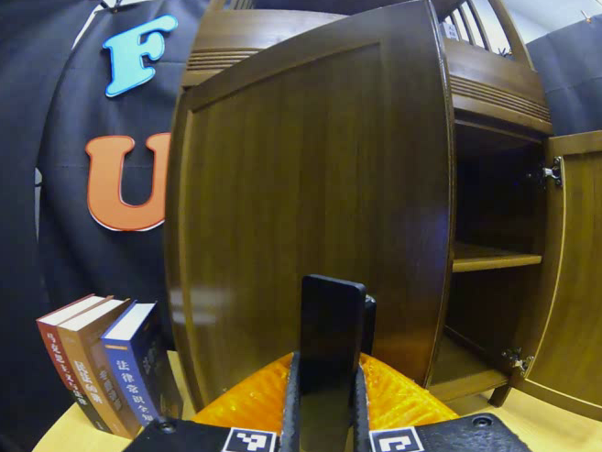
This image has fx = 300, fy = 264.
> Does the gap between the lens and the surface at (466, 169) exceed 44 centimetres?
yes
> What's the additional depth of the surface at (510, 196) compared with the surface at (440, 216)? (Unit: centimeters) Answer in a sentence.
Relative to the surface at (440, 216), the surface at (510, 196) is further back by 29.0 centimetres.
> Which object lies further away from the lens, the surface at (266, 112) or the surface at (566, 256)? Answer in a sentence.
Of the surface at (266, 112) and the surface at (566, 256), the more distant from the viewpoint is the surface at (566, 256).
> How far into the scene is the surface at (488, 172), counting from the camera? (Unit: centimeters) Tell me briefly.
The depth of the surface at (488, 172) is 48.4 centimetres.
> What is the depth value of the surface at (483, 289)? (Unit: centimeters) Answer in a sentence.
The distance between the camera and the surface at (483, 289) comes out to 49.3 centimetres.
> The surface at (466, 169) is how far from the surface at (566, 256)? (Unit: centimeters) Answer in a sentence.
The direct distance between the surface at (566, 256) and the surface at (466, 169) works out to 33.3 centimetres.
